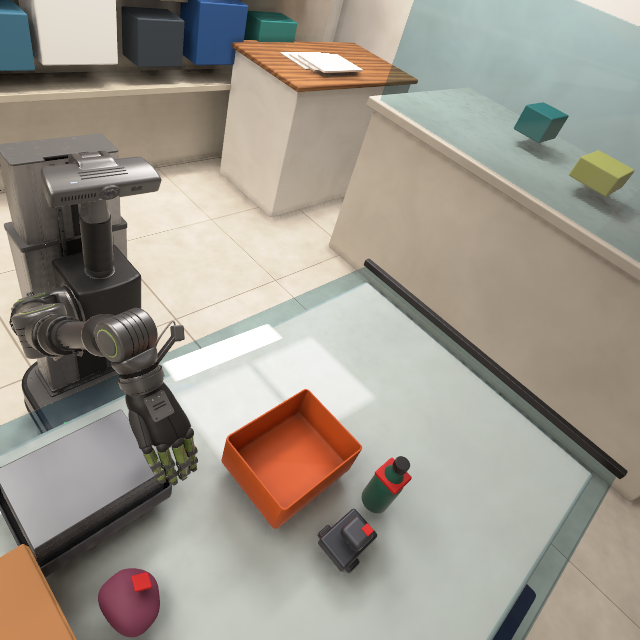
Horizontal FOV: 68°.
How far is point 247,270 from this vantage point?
8.323ft

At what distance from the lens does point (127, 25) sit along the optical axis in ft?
7.463

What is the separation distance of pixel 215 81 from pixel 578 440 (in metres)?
2.589

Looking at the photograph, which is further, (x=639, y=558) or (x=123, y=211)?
(x=123, y=211)

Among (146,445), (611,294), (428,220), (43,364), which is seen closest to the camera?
(146,445)

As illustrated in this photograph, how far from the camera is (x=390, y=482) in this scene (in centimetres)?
89.9

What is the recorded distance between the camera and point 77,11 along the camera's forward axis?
2.004m

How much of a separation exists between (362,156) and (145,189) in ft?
5.549

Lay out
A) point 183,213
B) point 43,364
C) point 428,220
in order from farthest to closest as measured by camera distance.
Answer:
point 183,213 → point 428,220 → point 43,364

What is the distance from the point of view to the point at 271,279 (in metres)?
2.536

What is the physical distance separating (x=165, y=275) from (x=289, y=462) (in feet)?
5.285

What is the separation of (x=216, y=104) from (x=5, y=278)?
1.695m

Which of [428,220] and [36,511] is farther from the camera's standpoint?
[428,220]

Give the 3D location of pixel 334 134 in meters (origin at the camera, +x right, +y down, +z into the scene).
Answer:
(0.087, -1.116, 2.842)

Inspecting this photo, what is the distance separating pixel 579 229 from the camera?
71.75 inches

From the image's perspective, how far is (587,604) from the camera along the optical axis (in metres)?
1.722

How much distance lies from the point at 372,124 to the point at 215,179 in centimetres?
120.3

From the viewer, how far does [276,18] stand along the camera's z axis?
9.010ft

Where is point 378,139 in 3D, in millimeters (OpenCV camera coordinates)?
(292, -901, 2357)

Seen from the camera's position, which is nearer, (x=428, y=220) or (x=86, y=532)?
(x=86, y=532)

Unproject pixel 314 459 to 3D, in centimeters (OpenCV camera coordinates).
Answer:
(-1.2, 30.1, 101.7)

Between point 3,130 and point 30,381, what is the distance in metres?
1.503

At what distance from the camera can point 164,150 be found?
2990 millimetres
